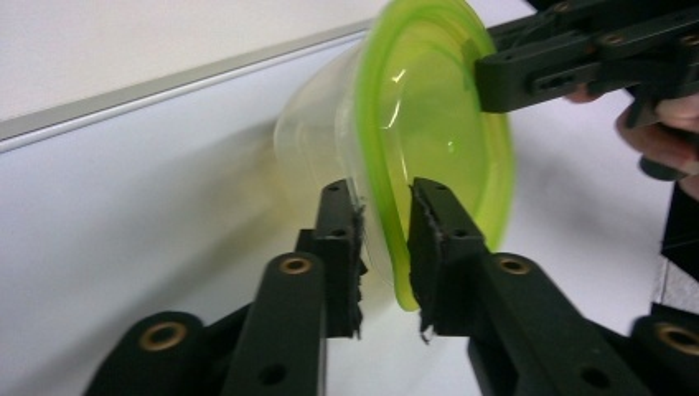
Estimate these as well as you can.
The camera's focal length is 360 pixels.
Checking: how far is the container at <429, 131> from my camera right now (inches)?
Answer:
5.5
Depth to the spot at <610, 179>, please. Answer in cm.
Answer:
30.4
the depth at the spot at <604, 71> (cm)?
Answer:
13.7
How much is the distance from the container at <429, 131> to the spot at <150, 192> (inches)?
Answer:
4.5
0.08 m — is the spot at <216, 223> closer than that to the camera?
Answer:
nope
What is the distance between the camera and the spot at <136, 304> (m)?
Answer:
0.124
